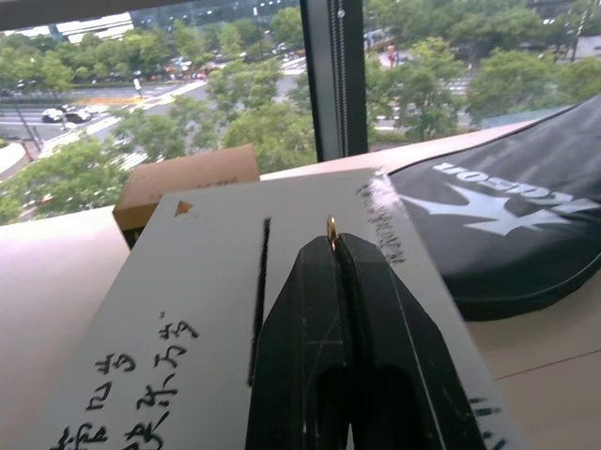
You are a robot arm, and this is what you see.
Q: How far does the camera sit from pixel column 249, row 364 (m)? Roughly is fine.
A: 0.10 metres
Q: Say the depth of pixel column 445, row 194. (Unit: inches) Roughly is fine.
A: 16 inches
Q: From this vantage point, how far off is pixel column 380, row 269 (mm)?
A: 75 millimetres
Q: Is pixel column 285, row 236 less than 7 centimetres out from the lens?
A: no
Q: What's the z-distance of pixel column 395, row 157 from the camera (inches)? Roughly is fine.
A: 21 inches
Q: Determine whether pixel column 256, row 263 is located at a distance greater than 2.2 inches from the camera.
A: yes
